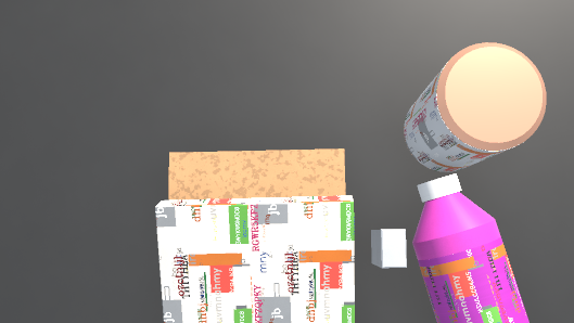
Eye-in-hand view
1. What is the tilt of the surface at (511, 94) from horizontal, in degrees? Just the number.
0
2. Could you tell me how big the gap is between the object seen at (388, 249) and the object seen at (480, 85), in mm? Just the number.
56
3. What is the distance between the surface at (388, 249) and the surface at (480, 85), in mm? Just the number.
124
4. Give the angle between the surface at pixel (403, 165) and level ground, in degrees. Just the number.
0
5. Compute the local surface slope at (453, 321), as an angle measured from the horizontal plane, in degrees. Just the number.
52
